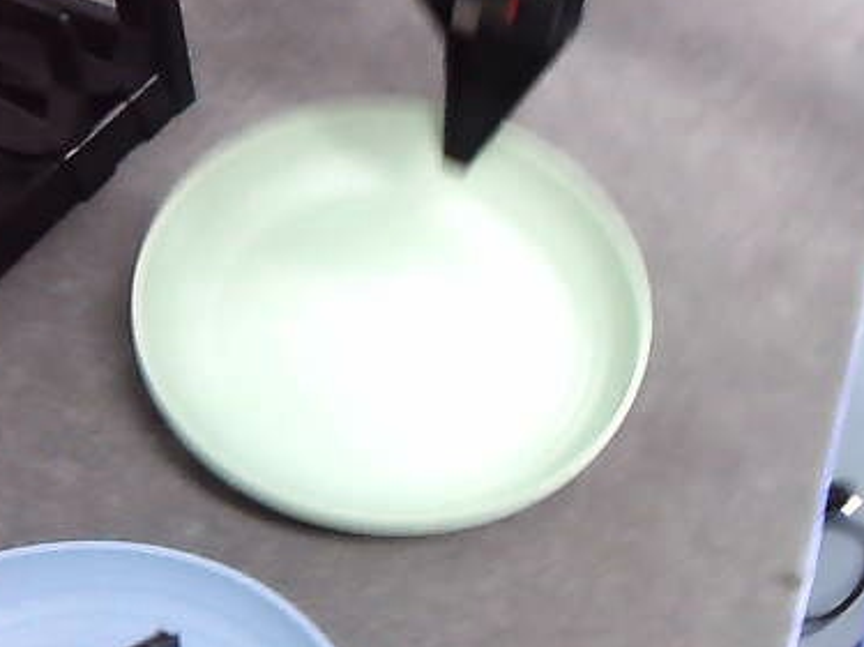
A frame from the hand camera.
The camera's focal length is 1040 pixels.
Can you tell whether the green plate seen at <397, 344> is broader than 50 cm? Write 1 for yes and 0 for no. 0
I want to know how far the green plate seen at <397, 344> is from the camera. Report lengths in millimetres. Around 447 mm.
